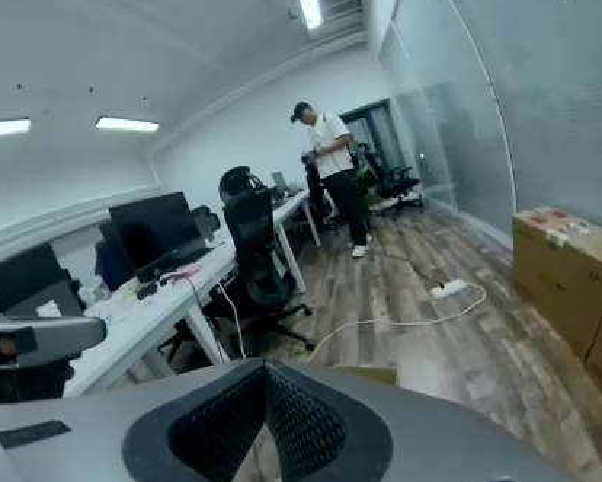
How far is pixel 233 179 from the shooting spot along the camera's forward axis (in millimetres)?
1098

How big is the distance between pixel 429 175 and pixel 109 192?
519.7 centimetres

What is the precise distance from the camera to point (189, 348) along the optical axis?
1638 millimetres

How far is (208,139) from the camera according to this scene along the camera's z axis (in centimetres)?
378.5

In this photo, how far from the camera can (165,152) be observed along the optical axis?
396.1 centimetres

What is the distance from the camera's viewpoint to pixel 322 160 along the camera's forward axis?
2247mm

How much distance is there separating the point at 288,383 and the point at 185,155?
482.8 centimetres

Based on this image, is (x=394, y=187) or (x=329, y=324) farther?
(x=394, y=187)

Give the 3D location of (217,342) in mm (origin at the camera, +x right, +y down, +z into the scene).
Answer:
(-337, 421, 807)

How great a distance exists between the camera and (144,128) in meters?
2.90

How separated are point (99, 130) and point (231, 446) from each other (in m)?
4.86

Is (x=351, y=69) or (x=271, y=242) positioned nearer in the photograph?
(x=271, y=242)

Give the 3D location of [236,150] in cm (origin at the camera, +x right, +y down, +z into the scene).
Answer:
(-115.8, -167.5, 377.0)

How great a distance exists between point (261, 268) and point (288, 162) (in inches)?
114.06

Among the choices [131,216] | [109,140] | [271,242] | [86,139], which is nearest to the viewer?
[131,216]

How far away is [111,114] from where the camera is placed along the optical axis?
2.59 m

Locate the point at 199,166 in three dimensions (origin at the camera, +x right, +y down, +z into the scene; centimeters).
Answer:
(-196.1, -148.9, 393.5)

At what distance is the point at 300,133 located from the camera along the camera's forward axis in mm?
3554

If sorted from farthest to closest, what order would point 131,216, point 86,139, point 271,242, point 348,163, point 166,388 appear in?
1. point 86,139
2. point 348,163
3. point 271,242
4. point 131,216
5. point 166,388

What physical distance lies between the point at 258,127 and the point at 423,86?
266.5cm

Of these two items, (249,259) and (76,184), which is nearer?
(249,259)

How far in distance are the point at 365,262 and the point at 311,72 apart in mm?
3277

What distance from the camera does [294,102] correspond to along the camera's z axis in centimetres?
342.8
